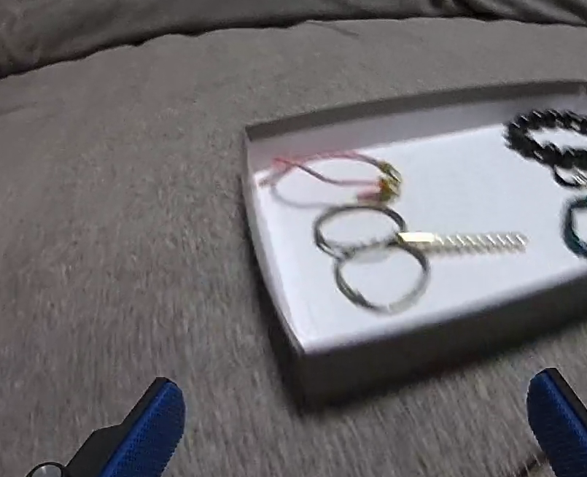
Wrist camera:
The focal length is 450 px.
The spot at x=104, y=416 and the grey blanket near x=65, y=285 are 9.6cm apart.
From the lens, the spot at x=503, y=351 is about 16.9cm away.
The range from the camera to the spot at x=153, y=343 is 19.9cm.
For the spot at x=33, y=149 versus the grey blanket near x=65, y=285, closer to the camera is the grey blanket near x=65, y=285.
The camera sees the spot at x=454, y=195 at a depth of 26.0cm.
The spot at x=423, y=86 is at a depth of 39.8cm.
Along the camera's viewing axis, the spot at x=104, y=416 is 17.1cm out.
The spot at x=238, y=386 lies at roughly 17.8cm from the camera.
